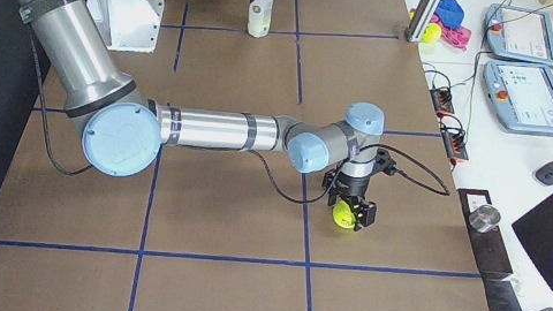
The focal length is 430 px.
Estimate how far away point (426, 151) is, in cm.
118.9
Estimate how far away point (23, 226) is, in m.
1.06
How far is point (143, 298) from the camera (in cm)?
96.1
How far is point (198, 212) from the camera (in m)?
1.08
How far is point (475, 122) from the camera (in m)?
1.37
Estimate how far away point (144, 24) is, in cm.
143.4
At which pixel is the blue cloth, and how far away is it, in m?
(448, 9), 1.679 m
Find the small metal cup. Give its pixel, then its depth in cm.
(483, 218), 108.3 cm
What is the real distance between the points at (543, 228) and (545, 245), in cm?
3.8
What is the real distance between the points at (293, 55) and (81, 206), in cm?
80.4
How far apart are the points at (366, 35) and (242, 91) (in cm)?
50.3
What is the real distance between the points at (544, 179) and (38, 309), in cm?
140.4
